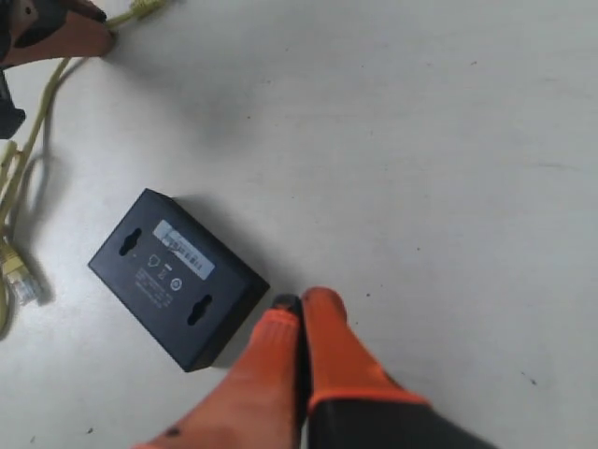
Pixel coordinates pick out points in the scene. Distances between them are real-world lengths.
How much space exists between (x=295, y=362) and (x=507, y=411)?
0.156m

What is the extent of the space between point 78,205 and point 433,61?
22.8 centimetres

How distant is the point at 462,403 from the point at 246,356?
0.512ft

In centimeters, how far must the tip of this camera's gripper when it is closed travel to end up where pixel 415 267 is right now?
11.7

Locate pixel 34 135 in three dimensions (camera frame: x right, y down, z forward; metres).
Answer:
(-0.178, -0.047, 0.314)

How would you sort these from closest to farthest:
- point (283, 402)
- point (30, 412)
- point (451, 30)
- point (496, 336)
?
point (283, 402)
point (496, 336)
point (451, 30)
point (30, 412)

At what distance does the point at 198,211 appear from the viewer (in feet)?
0.873

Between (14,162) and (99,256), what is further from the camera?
(14,162)

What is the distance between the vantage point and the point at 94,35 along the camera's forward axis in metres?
0.289

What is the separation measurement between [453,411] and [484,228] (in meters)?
0.083

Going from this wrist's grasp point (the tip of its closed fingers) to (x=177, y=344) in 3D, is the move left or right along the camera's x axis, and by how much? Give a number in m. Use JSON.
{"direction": "left", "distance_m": 0.060}

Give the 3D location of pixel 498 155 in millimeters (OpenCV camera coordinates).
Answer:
(97, -24, 224)

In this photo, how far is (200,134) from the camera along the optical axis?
0.278 metres

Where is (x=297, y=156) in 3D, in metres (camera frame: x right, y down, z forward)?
(0.000, -0.027, 0.255)

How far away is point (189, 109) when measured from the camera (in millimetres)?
284

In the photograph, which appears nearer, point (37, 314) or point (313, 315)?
point (313, 315)

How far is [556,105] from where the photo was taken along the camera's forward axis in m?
0.222

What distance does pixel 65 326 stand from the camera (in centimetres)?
27.5

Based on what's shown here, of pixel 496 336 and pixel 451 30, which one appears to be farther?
pixel 451 30

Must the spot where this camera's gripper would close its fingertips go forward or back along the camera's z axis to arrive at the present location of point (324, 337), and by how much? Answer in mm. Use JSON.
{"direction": "back", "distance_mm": 27}

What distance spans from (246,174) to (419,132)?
3.83 inches

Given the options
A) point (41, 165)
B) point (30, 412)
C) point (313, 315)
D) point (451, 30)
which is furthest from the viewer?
point (41, 165)

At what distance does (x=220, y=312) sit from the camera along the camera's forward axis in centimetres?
22.2

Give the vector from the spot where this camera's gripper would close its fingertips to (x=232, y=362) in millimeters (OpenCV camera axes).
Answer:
(-36, 48, 121)

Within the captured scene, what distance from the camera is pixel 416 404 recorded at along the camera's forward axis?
0.071 metres

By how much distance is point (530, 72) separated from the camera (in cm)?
22.8

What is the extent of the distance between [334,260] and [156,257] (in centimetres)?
9.2
